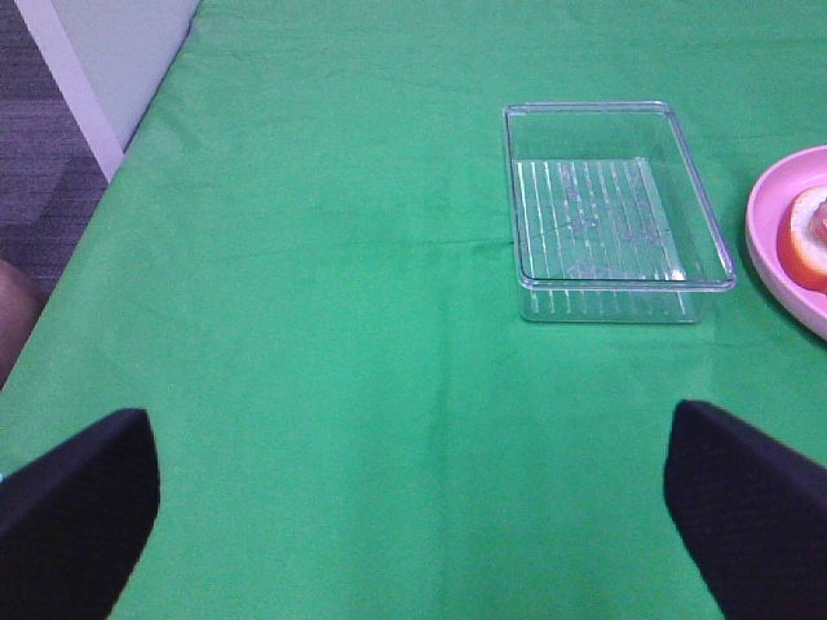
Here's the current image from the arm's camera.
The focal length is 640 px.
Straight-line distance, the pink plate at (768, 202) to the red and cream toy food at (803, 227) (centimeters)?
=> 3.6
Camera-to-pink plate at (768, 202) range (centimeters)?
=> 48.5
